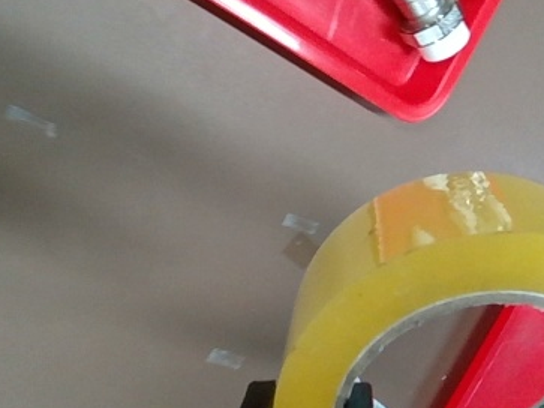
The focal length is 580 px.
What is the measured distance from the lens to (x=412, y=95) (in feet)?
1.512

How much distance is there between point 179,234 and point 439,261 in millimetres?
336

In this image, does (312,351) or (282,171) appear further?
(282,171)

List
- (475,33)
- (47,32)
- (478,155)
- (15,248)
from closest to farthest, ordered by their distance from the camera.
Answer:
(47,32)
(15,248)
(475,33)
(478,155)

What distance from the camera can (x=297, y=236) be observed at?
1.590 ft

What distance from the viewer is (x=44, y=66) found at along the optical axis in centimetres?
36.9

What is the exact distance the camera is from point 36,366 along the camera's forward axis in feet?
1.437

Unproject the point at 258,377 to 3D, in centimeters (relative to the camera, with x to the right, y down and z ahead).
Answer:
(-1.1, 15.3, 52.2)

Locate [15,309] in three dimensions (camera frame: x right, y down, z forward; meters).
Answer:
(-0.171, 0.071, 0.417)

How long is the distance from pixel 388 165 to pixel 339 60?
4.69 inches

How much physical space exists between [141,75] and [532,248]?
32.0 cm

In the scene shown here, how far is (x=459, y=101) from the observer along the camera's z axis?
503mm

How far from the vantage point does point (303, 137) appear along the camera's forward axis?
1.491 feet

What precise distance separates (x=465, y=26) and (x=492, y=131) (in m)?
0.134

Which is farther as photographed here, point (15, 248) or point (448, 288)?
point (15, 248)

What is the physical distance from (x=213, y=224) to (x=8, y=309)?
0.486 ft

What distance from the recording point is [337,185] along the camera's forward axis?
19.03 inches

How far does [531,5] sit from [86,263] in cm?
43.1

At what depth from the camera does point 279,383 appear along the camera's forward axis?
13.9cm

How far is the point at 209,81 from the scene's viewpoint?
0.411m

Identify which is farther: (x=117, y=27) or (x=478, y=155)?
(x=478, y=155)

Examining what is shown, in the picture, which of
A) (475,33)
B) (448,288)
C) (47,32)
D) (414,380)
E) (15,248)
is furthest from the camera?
(414,380)

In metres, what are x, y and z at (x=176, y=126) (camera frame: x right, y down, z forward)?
(-0.065, -0.054, 0.413)
